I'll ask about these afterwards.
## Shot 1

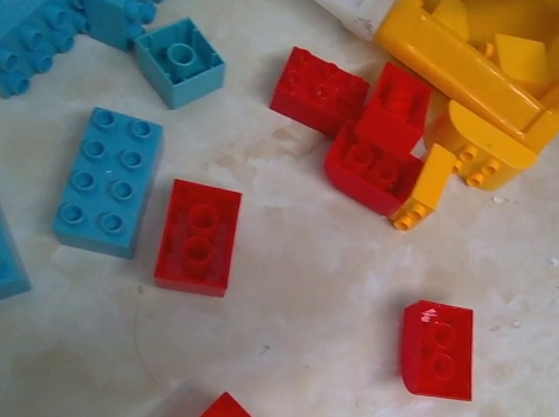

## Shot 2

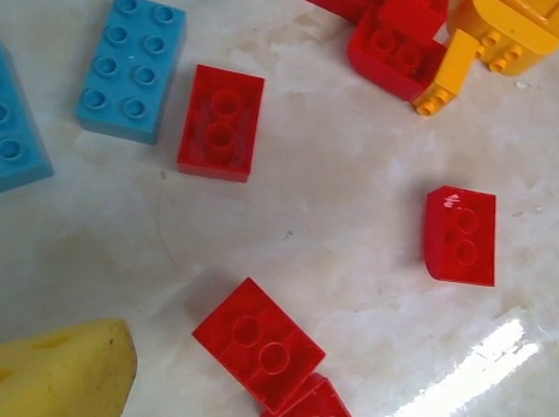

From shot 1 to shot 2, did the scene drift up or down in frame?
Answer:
up
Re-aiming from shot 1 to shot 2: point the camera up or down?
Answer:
down
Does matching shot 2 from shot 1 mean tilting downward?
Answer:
yes
